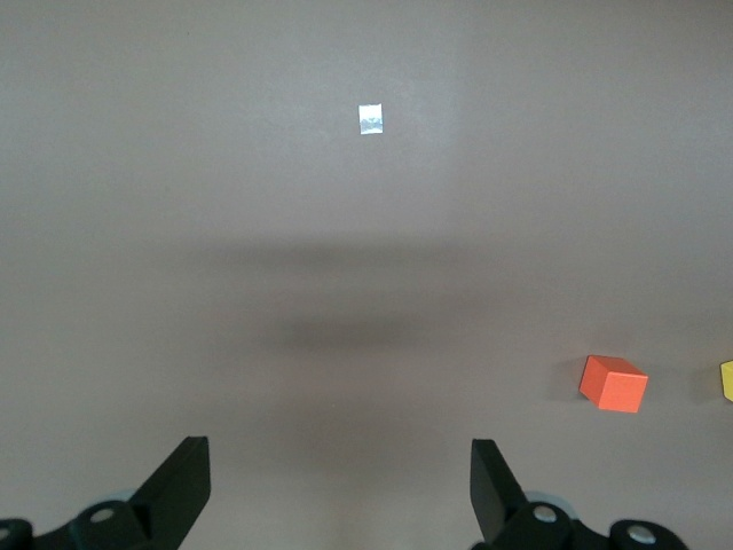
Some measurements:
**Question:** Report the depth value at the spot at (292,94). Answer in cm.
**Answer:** 46.7cm

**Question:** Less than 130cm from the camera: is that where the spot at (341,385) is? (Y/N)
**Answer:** Y

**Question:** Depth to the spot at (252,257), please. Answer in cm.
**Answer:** 50.9cm

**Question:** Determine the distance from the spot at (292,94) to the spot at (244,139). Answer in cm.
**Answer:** 7.0cm

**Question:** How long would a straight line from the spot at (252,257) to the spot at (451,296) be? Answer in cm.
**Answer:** 23.7cm

